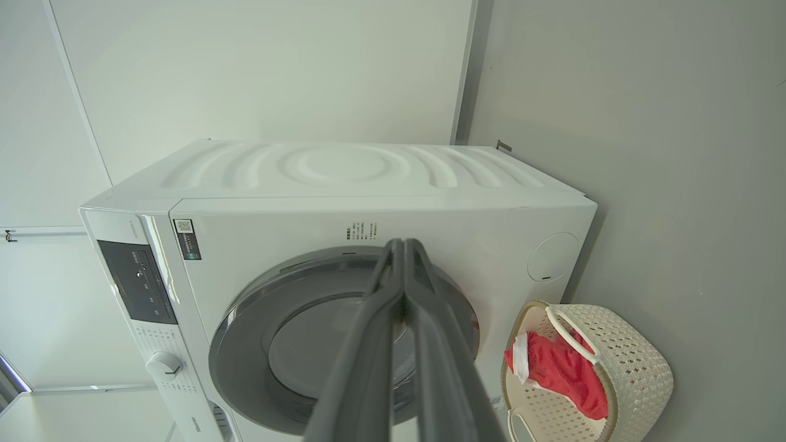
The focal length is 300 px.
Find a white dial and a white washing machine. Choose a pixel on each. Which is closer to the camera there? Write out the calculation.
White dial: pixel (164, 366), depth ≈ 50.2 cm
White washing machine: pixel (241, 232), depth ≈ 42.3 cm
Compare the depths: 42.3 < 50.2
Closer to the camera: white washing machine
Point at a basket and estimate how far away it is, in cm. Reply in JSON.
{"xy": [629, 364], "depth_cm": 40.5}
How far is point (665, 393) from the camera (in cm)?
38.4
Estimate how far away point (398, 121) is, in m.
0.966
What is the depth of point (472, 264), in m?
0.505
